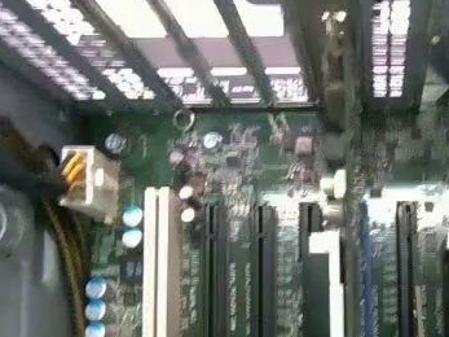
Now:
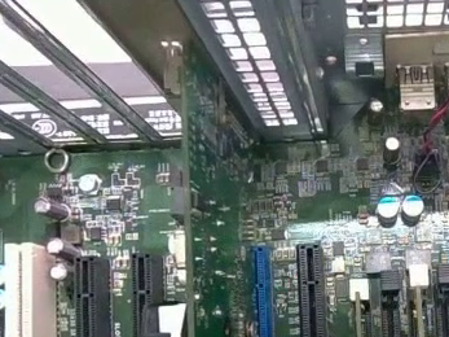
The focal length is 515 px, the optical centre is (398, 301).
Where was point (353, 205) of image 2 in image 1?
[443, 170]
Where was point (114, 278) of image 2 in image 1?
[231, 224]
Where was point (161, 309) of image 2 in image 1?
[312, 235]
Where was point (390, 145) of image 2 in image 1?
out of view
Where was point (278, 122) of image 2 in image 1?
[386, 94]
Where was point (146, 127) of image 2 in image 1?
[270, 94]
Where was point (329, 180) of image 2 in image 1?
[422, 148]
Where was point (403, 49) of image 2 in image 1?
out of view
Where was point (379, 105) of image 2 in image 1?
out of view
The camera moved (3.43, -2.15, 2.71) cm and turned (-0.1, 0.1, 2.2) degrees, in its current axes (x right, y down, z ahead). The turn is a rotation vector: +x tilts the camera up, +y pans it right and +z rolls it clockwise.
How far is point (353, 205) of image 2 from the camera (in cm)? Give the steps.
Same point in image 1: (443, 170)
Lens distortion: small
Without the rotation = (443, 170) rotated by (0.1, -0.1, -2.2) degrees = (437, 167)
Shift in x = 437 - 353 = 84 px
Pixels from centre = 437 - 398 = 39 px
Depth = (focal length * move right - pixels from centre * move ahead) / shift = (515 * 3.43 - 39 * 2.71) / 84 = (1766.45 - 105.69) / 84 = 1660.76 / 84 = 19.8 cm
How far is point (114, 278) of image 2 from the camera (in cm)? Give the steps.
Same point in image 1: (231, 224)
Lens distortion: small
Without the rotation = (231, 224) rotated by (0.1, -0.1, -2.2) degrees = (227, 230)
Shift in x = 227 - 114 = 113 px
Pixels from centre = 227 - 398 = -171 px
Depth = (focal length * move right - pixels from centre * move ahead) / shift = (515 * 3.43 - (-171) * 2.71) / 113 = (1766.45 - (-463.41)) / 113 = 2229.86 / 113 = 19.7 cm
